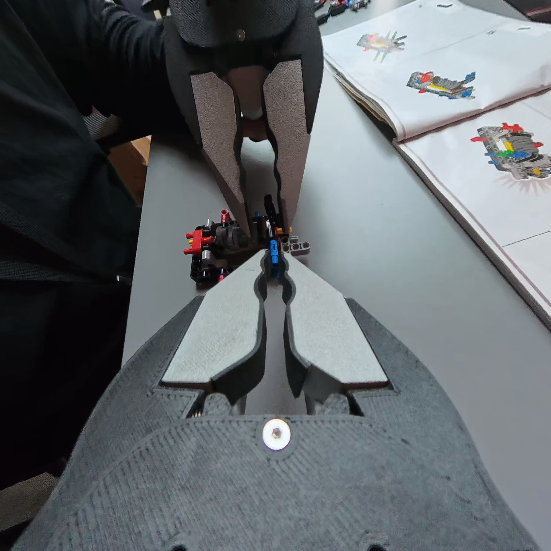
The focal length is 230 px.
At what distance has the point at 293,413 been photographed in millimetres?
149

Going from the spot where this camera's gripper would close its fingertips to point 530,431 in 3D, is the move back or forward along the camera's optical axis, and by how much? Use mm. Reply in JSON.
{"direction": "back", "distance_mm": 30}

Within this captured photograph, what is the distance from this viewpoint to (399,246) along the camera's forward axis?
183mm

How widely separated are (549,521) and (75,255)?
1.158ft

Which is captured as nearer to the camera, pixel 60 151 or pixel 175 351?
pixel 175 351

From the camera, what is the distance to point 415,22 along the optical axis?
1.024ft

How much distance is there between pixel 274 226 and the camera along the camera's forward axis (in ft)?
0.59

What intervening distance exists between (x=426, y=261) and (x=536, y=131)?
0.518ft

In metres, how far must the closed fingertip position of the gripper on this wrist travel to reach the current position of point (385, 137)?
0.19

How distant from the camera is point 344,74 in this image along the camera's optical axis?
0.28 m

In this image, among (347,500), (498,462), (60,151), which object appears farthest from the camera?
(60,151)

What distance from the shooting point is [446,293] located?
0.528ft

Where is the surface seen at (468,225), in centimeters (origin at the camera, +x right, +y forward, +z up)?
(14.6, 17.5, 3.8)

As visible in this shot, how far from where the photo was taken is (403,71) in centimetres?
26.8

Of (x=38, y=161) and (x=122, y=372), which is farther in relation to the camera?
(x=38, y=161)

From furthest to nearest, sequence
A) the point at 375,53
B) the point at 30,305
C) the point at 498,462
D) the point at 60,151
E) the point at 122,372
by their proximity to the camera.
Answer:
the point at 375,53
the point at 60,151
the point at 30,305
the point at 498,462
the point at 122,372

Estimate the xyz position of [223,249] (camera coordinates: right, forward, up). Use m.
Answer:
(-0.043, 0.192, 0.022)

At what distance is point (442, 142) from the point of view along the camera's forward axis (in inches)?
8.40

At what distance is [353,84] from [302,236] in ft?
0.68

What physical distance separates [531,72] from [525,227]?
171 millimetres

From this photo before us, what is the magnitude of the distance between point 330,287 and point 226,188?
3.98 inches

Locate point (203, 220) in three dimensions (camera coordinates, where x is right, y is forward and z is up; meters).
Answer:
(-0.075, 0.239, 0.057)

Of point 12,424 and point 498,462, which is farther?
point 12,424

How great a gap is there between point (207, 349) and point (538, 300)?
0.647 ft

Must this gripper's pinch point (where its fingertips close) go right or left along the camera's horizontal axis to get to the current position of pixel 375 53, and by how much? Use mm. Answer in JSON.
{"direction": "right", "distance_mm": 130}

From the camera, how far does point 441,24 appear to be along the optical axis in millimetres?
297

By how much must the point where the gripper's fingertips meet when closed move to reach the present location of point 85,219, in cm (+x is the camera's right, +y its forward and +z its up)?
(-19.1, 7.9, 4.2)
